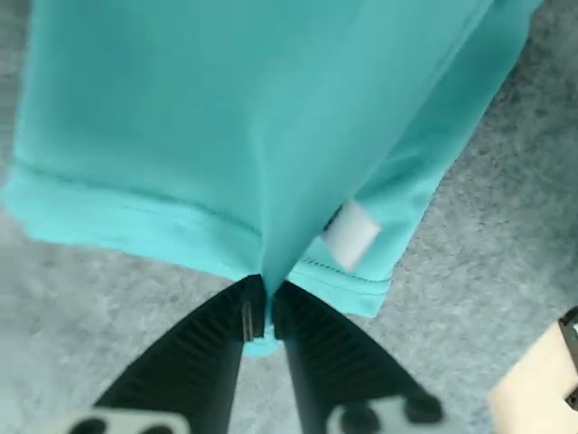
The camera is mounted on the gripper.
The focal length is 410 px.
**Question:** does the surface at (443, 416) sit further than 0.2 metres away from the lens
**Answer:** No

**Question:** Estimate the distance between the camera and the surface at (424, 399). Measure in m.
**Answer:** About 0.08 metres

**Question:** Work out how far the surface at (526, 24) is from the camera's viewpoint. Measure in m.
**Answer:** About 0.13 metres

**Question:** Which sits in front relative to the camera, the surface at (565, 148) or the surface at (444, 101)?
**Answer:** The surface at (444, 101)

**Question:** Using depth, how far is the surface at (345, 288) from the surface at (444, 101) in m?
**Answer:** About 0.08 metres

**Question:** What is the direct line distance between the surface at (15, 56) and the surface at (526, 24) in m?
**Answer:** About 0.17 metres

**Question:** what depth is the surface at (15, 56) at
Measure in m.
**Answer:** About 0.14 metres

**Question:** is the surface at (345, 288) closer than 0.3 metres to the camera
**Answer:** Yes

